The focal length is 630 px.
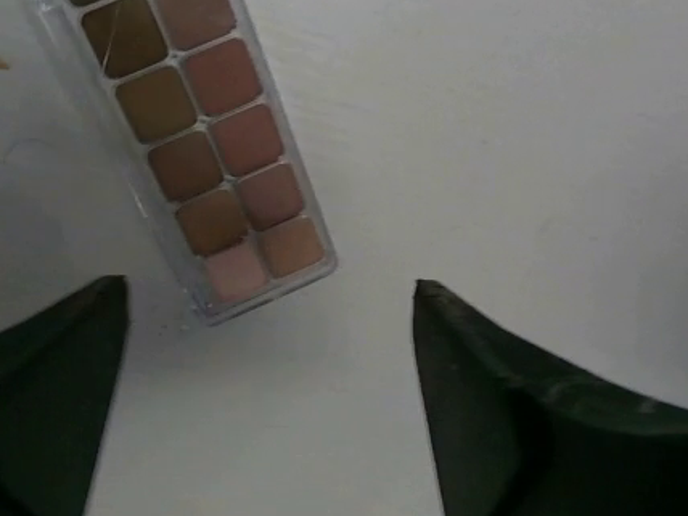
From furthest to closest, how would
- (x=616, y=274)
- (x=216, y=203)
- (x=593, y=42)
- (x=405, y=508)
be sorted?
(x=405, y=508) → (x=616, y=274) → (x=593, y=42) → (x=216, y=203)

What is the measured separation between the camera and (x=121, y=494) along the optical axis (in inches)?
9.65

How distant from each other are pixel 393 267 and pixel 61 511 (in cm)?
15.1

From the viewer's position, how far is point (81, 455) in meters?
0.12

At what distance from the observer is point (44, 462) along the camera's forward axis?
0.328ft

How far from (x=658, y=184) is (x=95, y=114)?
0.21 metres

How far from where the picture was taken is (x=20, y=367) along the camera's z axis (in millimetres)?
90

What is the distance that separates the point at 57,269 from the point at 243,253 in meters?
0.06

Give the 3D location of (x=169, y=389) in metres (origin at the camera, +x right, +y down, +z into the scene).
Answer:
(-0.064, 0.048, 0.230)

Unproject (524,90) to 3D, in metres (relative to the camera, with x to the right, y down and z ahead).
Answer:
(0.062, -0.058, 0.220)

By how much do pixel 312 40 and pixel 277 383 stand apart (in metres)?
0.13

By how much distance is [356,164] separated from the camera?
8.36 inches

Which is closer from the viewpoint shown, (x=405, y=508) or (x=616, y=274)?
(x=616, y=274)

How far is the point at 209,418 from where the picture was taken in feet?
0.79

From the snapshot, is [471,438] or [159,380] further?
[159,380]

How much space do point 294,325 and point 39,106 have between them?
115 millimetres

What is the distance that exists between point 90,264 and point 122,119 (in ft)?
0.16

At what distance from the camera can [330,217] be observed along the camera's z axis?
0.717 feet

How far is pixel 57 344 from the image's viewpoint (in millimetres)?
103

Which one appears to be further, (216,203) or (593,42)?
(593,42)

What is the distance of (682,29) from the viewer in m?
0.23

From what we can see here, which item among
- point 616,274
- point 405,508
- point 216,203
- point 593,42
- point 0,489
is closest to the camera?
point 0,489

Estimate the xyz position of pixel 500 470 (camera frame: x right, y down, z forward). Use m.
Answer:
(0.021, 0.029, 0.091)
